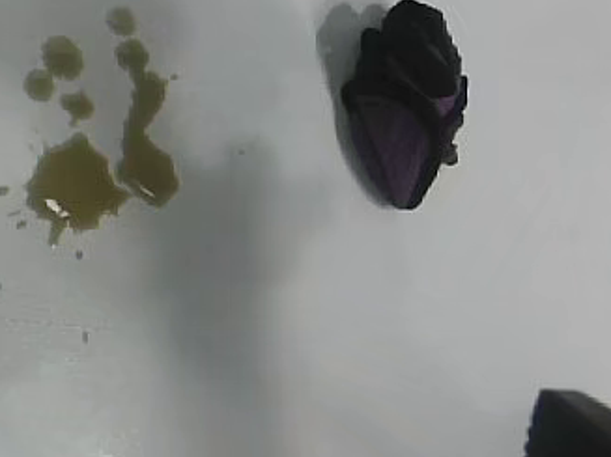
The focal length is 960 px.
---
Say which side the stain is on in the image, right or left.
left
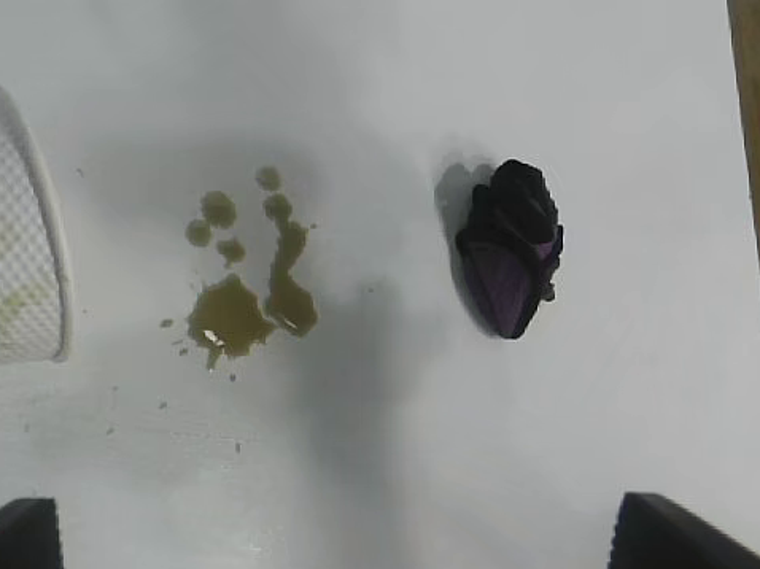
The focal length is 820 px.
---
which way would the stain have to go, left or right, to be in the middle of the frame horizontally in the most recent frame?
right
